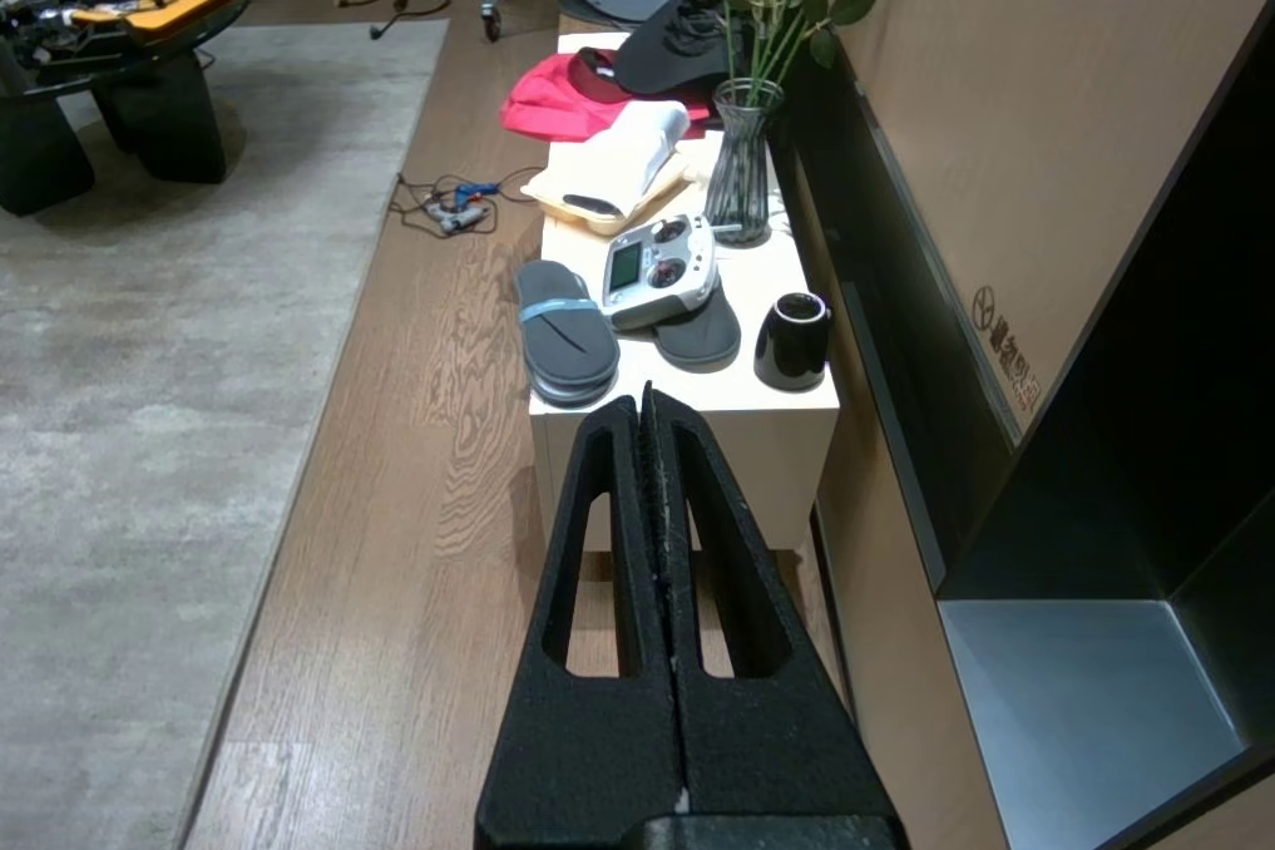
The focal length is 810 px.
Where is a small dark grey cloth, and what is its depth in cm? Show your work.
Pixel: (698, 336)
Opposite edges: (667, 359), (733, 315)
Apparent size = √((733 - 667)² + (359 - 315)²) = 79 px
Actual size ≈ 10.6 cm
Depth = focal length × actual size / apparent size = 810 × 10.6 / 79 = 108.7 cm
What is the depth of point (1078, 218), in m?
0.633
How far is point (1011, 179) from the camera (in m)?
0.725
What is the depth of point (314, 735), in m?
1.139
